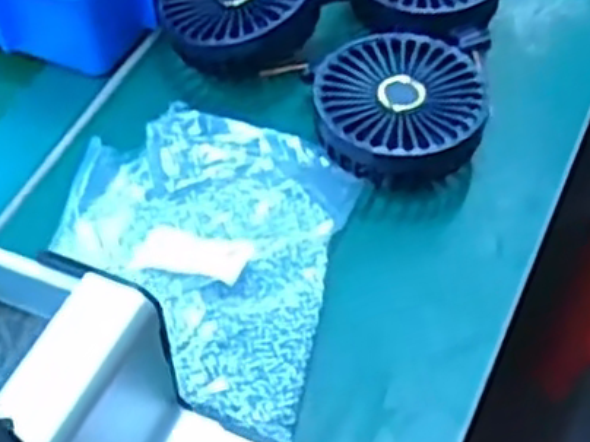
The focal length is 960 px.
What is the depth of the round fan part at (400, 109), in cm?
49.5
